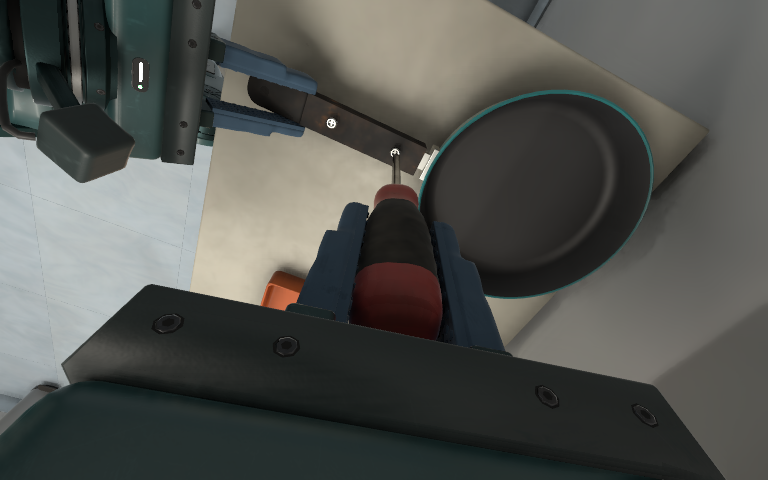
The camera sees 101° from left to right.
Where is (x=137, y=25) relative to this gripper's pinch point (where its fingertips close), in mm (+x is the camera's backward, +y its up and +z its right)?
(-19, 111, -138)

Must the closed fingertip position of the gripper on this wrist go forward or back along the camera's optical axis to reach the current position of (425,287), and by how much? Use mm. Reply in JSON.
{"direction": "back", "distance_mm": 58}

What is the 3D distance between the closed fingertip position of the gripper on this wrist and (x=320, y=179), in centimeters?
22.3

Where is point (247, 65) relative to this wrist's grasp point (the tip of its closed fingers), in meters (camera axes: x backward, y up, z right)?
(-0.072, 0.118, -0.102)

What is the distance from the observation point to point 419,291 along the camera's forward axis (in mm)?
93

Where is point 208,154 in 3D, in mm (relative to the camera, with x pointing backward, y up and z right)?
(-1185, 317, -650)

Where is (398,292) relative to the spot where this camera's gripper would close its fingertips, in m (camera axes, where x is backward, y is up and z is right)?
(0.060, -0.020, -0.002)

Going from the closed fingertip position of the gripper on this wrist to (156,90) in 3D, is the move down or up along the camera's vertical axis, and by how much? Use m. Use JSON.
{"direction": "up", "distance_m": 0.086}

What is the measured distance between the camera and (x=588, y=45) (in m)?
0.597

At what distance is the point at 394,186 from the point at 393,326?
93mm

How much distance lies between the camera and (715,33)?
1.183 ft

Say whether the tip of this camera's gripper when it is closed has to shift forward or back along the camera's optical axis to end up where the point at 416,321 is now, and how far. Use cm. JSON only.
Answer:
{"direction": "back", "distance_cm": 6.0}

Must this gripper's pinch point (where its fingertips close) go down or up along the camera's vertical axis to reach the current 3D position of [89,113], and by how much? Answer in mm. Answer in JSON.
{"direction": "up", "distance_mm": 51}

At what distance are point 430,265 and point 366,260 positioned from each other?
0.070ft

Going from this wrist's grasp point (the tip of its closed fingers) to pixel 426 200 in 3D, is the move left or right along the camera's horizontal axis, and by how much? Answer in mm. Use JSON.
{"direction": "right", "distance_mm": 41}

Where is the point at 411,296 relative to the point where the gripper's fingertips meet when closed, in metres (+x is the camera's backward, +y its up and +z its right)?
(0.060, -0.021, 0.002)

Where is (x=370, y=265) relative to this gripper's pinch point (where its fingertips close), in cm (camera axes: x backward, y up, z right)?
(5.0, -1.3, -1.0)

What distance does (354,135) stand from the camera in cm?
28.2

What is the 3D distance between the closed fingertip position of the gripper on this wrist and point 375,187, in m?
0.210

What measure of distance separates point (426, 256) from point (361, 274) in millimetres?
24
